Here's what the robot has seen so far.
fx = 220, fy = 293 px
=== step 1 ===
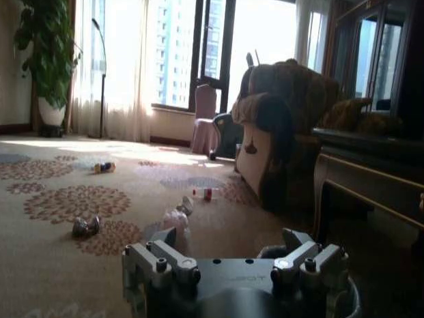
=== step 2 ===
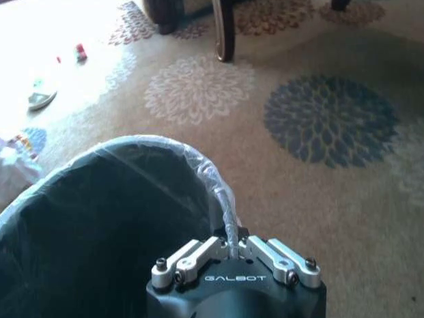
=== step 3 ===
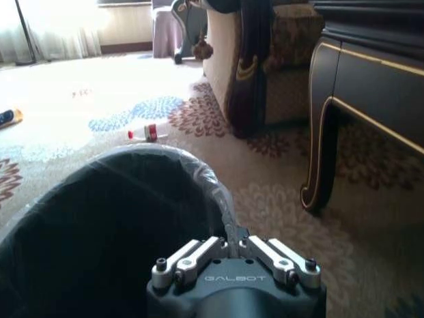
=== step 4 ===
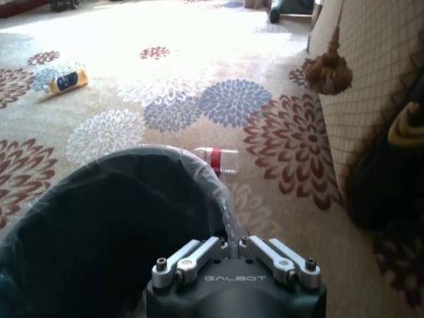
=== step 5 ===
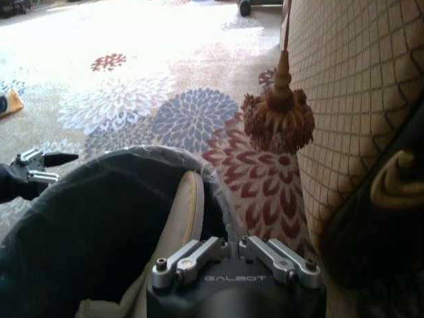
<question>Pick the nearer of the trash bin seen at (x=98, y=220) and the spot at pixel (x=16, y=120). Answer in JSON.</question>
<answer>{"estimate": "trash bin seen at (x=98, y=220)"}</answer>
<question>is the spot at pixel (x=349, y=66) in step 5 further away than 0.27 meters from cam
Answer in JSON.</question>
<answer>{"estimate": true}</answer>
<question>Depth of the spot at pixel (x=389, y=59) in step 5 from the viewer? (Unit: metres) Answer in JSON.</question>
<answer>{"estimate_m": 0.30}</answer>
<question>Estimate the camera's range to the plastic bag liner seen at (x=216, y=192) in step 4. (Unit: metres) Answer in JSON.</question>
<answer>{"estimate_m": 0.20}</answer>
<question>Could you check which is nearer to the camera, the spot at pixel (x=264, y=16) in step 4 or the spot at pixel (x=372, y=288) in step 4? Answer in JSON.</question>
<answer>{"estimate": "spot at pixel (x=372, y=288) in step 4"}</answer>
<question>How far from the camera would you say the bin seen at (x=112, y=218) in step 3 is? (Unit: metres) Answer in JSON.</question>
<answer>{"estimate_m": 0.23}</answer>
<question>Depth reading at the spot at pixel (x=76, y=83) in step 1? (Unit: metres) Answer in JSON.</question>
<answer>{"estimate_m": 3.78}</answer>
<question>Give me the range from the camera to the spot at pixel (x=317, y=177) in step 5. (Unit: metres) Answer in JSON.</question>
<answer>{"estimate_m": 0.46}</answer>
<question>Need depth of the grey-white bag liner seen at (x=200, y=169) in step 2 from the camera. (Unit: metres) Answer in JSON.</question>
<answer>{"estimate_m": 0.21}</answer>
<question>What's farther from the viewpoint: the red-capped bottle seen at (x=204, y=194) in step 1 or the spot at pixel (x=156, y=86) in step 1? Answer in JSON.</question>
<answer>{"estimate": "spot at pixel (x=156, y=86) in step 1"}</answer>
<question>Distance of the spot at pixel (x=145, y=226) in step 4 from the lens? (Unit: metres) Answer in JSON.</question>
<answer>{"estimate_m": 0.26}</answer>
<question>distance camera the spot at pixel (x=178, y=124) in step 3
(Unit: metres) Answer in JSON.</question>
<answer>{"estimate_m": 1.32}</answer>
